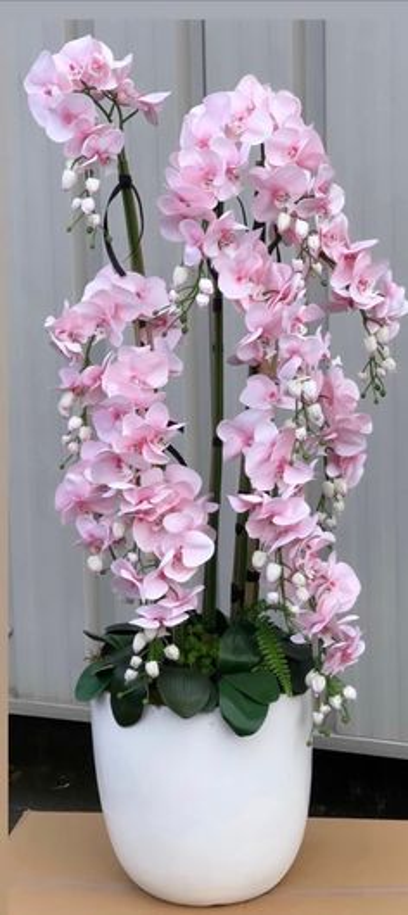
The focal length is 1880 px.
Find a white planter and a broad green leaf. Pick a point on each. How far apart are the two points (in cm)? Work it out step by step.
White planter: pixel (204, 800), depth ≈ 241.3 cm
Broad green leaf: pixel (256, 686), depth ≈ 242.4 cm
Gap in the image plane ≈ 16.0 cm
Depth gap = 242.4 − 241.3 = 1.1 cm
Distance = √(gap in the image plane² + depth gap²) = √(16.0² + 1.1²) = 16.0 cm
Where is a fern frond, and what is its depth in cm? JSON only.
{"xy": [274, 653], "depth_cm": 245.2}
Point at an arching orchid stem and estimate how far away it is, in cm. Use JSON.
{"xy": [213, 448], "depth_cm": 250.6}
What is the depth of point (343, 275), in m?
2.37
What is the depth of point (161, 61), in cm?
303.1
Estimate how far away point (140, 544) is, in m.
2.34
